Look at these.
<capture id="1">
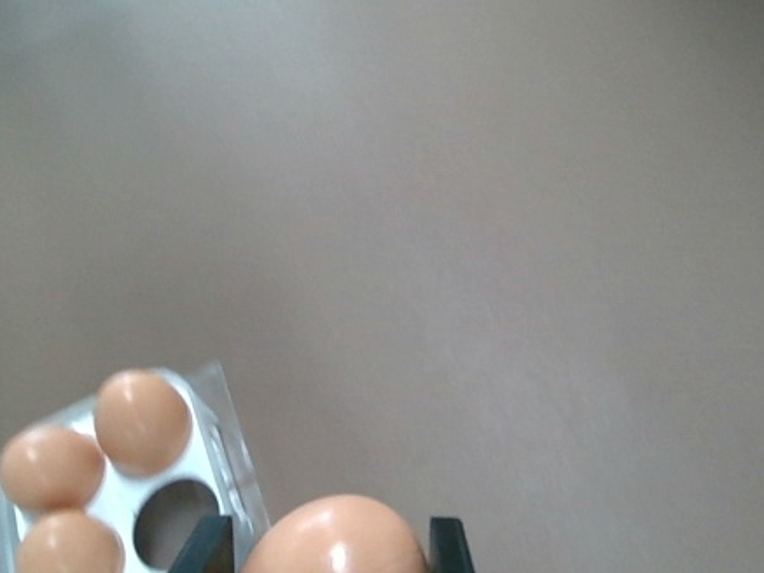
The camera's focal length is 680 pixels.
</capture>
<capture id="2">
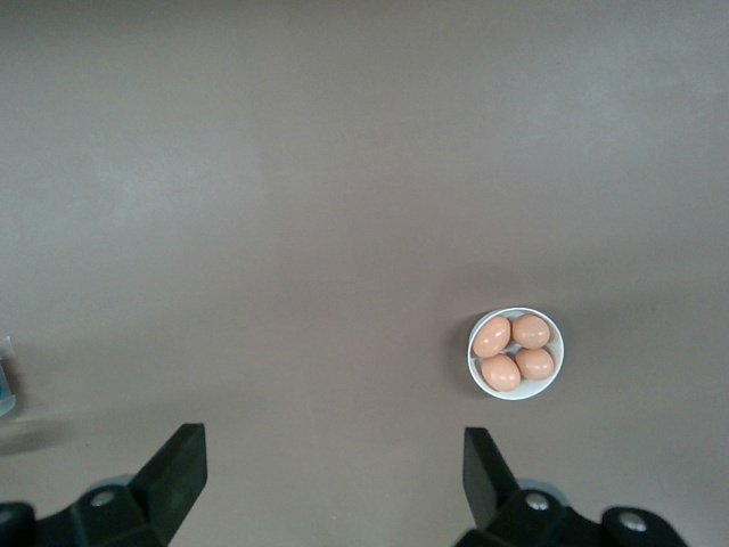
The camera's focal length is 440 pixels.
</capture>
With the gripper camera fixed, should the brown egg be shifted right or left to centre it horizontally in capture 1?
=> right
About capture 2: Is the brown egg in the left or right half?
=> right
